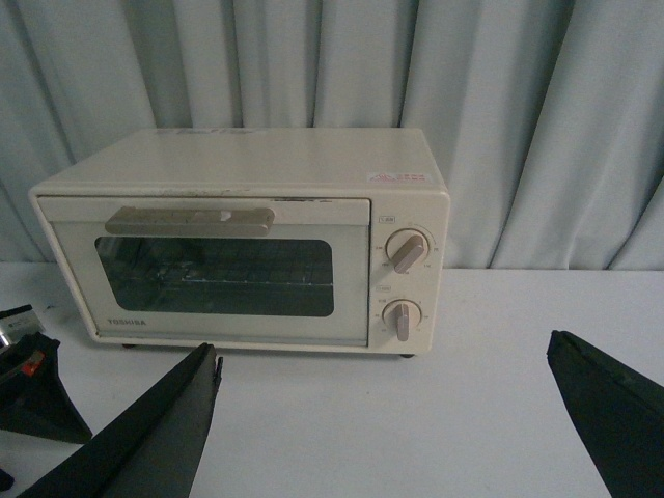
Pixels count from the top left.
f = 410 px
What distance is the handle @ (190, 220) from the camera at? Give it in mm. Reply in plain English. Answer: That's 329 mm.
What is the distance between the camera and the point at (418, 355)? Give it in mm. Reply in plain English. Answer: It's roughly 458 mm from the lens.
Taking 790 mm as the threshold, is the point at (501, 440) beyond it from the camera? Answer: no
Could you estimate how far the point at (516, 283) is from the camera? Give it in mm. Reply in plain English. Answer: Its depth is about 574 mm.
what depth is the point at (381, 457) at
Give it in mm. Reply in plain English. Answer: Its depth is about 355 mm.
Between the point at (186, 396) and the point at (101, 199), how much farther out is the latter? Give it in mm. Reply in plain English. Answer: The gap is 265 mm.
